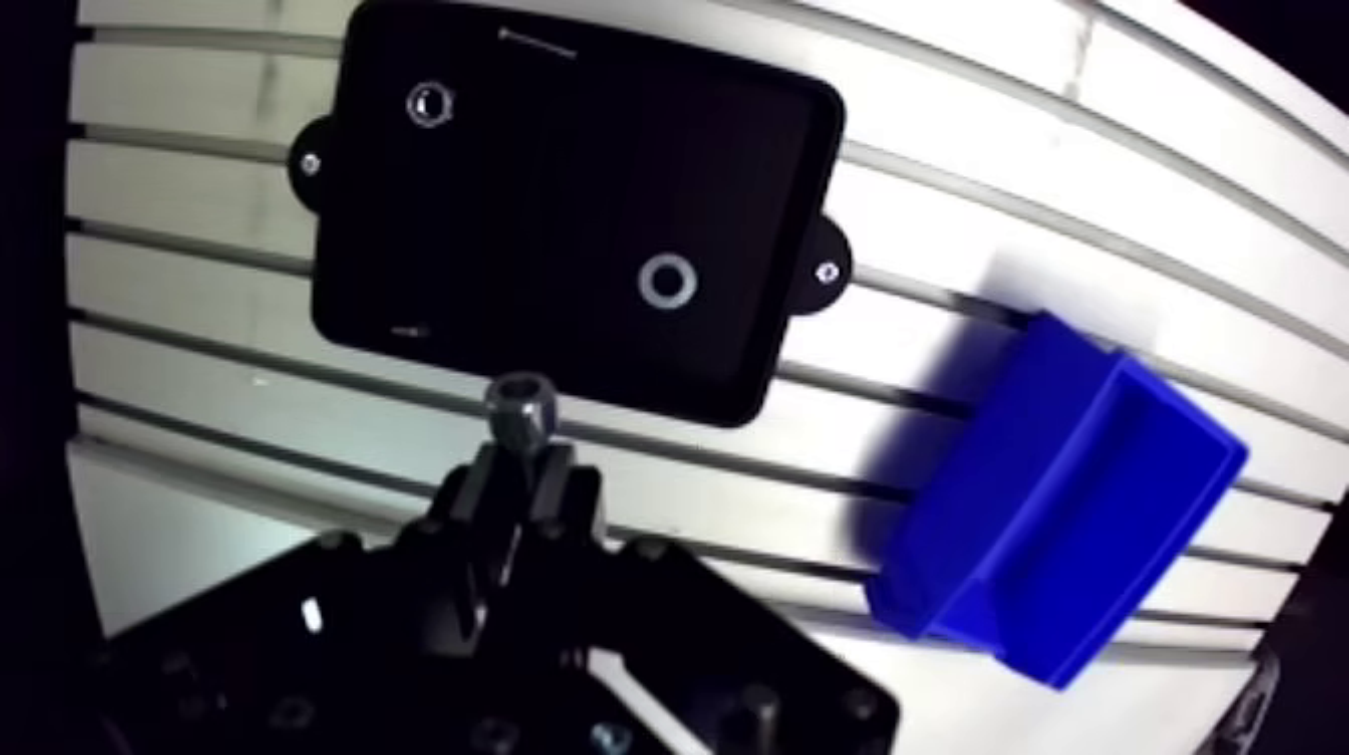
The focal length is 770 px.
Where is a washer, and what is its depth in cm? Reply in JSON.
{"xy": [667, 260], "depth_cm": 31.0}
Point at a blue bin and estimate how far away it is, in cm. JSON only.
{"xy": [1089, 470], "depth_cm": 35.6}
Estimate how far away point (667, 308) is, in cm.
31.9
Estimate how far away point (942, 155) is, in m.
0.297
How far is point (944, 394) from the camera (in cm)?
34.2
